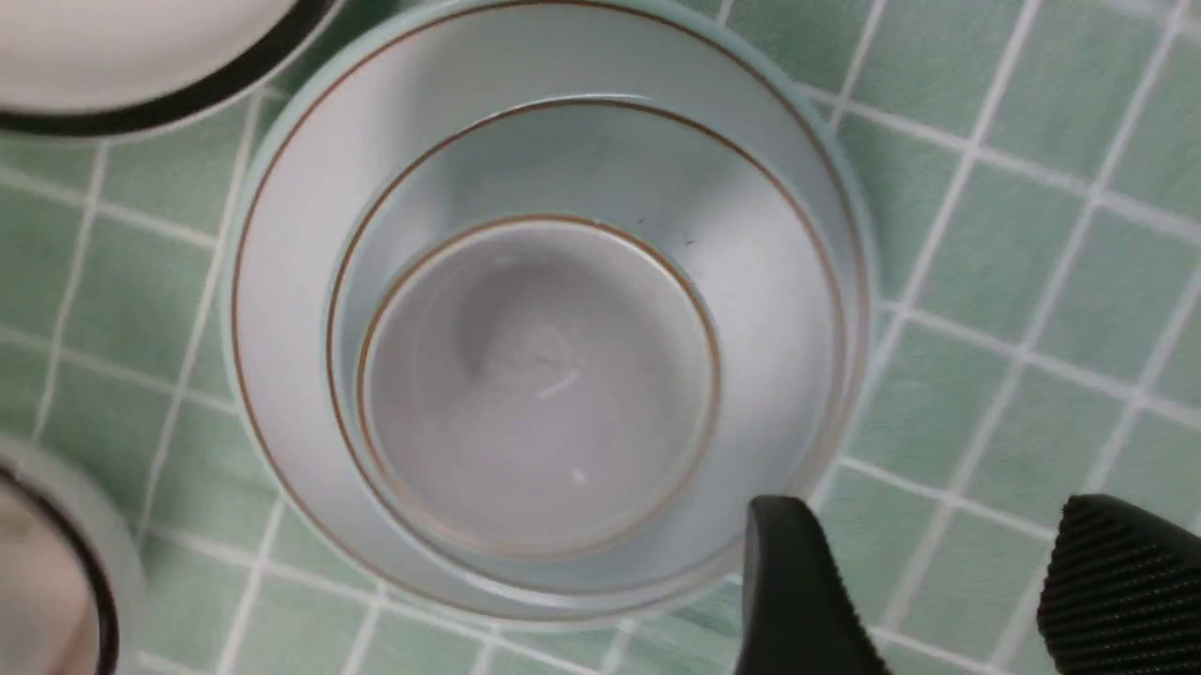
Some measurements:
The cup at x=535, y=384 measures 10.2 centimeters across.
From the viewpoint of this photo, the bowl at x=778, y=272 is 23.0 centimeters away.
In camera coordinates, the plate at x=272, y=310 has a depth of 23.0 centimeters.
